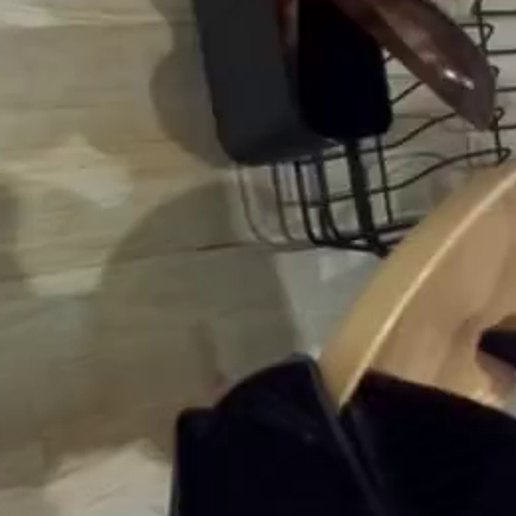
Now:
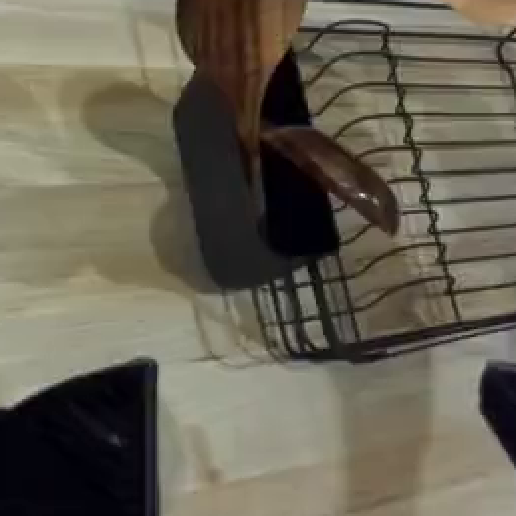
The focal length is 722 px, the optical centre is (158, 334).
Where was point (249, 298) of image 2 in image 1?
[267, 173]
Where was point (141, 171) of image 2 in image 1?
[142, 9]
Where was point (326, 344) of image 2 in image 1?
[356, 229]
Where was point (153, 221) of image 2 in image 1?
[155, 74]
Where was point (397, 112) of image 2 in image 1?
out of view
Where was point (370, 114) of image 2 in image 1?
out of view
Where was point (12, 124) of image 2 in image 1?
out of view
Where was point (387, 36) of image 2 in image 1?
out of view
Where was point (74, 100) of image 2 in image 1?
out of view
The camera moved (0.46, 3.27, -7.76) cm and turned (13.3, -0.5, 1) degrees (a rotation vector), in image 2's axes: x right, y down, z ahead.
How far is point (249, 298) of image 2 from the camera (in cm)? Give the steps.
In image 1: (267, 173)
Lens distortion: small
Without the rotation = (267, 173) rotated by (-13.3, 0.5, -1) degrees = (269, 341)
Parallax in y = 341 − 298 = 43 px
Pixels from centre = 341 − 334 = 7 px
Depth = (focal length × move down − pixels from centre × move ahead) / parallax = (722 × 3.27 − 7 × (-7.76)) / 43 = (2360.94 − (-54.32)) / 43 = 2415.26 / 43 = 56.2 cm
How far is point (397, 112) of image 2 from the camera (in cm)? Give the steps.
In image 1: out of view, so can't triangulate
Depth ≈ 66.2 cm
